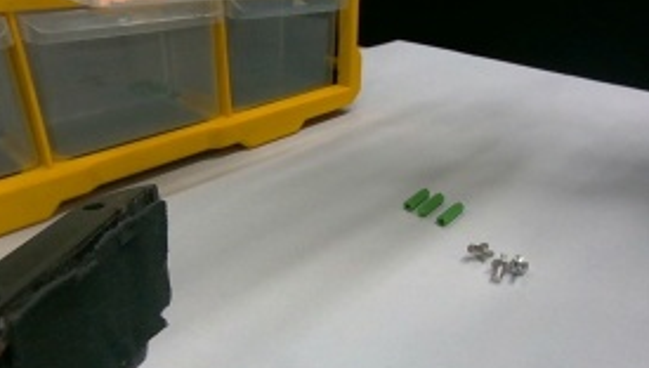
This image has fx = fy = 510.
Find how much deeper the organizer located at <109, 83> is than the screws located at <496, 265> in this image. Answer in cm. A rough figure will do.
5 cm.
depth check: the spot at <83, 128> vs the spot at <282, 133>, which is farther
The spot at <282, 133>.
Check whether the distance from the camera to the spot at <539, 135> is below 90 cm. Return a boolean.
True
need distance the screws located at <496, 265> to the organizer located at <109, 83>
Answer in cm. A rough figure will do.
24 cm.
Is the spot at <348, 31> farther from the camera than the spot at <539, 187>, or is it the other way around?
The spot at <348, 31>.
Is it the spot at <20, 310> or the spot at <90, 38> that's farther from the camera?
The spot at <90, 38>.
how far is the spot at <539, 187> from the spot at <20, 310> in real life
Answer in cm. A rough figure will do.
33 cm.
